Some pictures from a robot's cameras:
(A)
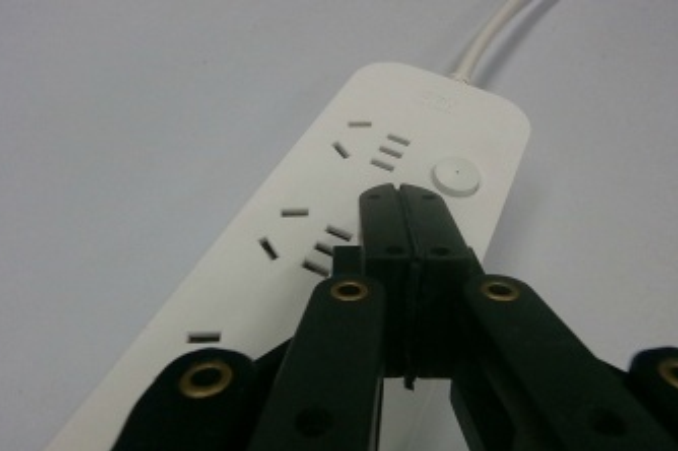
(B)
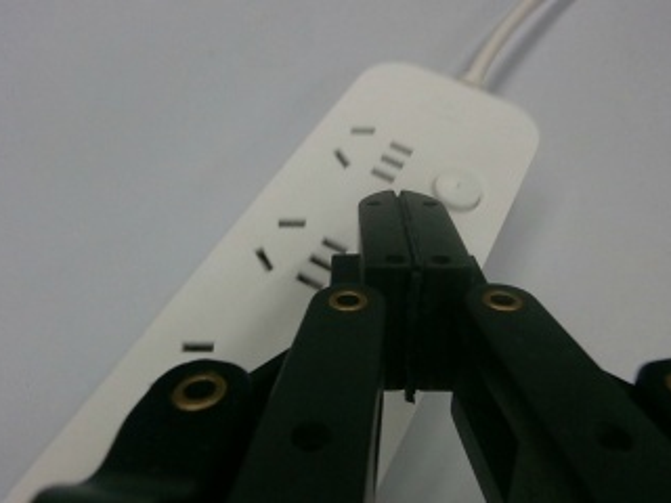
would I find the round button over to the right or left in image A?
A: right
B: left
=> A
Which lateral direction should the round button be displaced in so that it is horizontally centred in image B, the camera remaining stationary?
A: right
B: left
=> B
